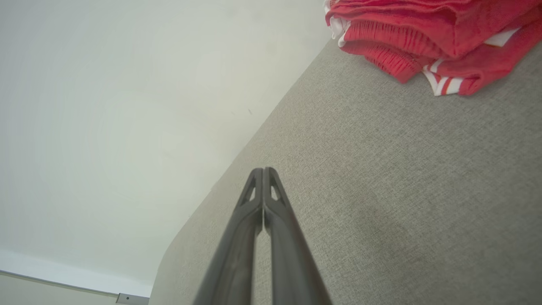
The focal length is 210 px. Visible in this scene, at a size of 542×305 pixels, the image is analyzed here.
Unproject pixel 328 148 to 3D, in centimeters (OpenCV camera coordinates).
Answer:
(6.9, -2.5, 24.9)

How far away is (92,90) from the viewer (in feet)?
1.681

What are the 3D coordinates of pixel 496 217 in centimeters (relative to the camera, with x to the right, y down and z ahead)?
(12.7, 2.8, 11.0)

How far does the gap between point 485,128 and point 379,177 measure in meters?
0.075

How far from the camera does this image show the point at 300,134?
0.318 metres

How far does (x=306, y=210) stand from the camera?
228mm

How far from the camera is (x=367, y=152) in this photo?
7.85 inches

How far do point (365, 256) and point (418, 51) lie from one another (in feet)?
0.570

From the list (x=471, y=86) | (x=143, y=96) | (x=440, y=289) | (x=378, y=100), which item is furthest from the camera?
(x=143, y=96)

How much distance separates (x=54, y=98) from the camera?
0.509 meters

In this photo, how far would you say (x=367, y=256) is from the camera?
15.7 centimetres

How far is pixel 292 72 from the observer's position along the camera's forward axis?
542mm

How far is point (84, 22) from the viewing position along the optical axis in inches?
16.81

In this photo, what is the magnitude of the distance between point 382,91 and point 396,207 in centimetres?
13.3

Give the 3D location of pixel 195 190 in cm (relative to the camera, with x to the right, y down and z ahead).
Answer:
(-26.4, 7.6, 72.0)

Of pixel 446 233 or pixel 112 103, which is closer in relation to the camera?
pixel 446 233

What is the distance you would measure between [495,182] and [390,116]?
10.0 centimetres

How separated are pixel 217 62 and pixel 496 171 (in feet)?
1.802

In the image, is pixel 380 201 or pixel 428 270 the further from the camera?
pixel 380 201

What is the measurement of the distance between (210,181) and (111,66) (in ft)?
1.331

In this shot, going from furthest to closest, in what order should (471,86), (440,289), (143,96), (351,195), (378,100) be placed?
(143,96), (378,100), (351,195), (471,86), (440,289)

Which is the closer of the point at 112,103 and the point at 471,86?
the point at 471,86

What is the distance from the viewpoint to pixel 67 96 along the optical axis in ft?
1.678
